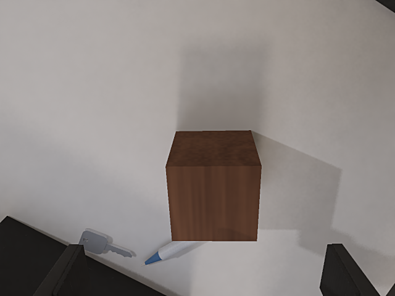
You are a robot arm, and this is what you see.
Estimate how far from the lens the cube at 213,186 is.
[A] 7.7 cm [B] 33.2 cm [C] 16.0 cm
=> [C]
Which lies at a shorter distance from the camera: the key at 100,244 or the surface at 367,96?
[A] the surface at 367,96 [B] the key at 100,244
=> [A]
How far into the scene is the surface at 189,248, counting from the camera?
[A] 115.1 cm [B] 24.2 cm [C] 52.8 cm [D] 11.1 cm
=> [B]
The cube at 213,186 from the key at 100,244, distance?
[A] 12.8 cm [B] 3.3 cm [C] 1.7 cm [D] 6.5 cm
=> [A]
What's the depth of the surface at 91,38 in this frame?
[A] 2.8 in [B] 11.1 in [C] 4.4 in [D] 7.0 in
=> [D]
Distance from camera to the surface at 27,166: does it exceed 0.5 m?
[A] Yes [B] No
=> [B]
